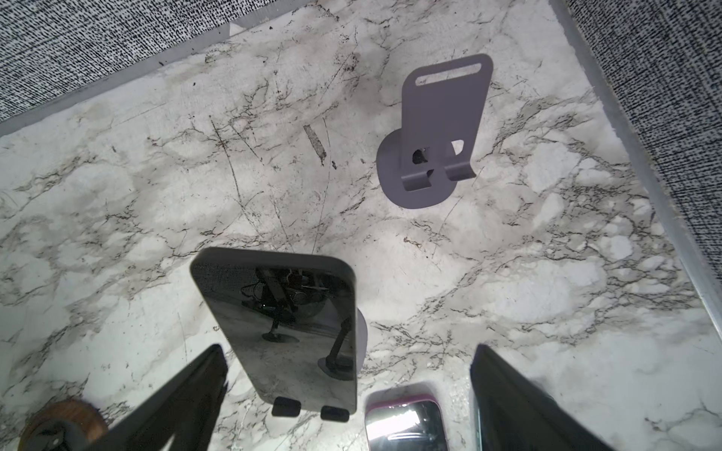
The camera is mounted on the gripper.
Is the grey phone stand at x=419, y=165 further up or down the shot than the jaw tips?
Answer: up
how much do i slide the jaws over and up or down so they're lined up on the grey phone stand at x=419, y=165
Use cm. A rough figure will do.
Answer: 5 centimetres right, 3 centimetres up
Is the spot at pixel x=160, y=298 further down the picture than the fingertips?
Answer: no
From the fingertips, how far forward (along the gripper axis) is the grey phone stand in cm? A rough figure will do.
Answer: 14 centimetres
